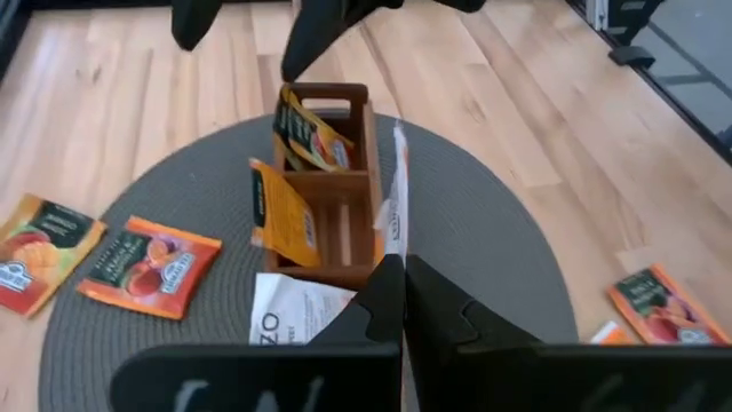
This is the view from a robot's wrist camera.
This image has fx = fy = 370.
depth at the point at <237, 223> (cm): 29.7
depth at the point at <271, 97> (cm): 38.6
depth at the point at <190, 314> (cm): 25.4
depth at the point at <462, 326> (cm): 6.4
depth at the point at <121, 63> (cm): 39.5
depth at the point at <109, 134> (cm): 33.9
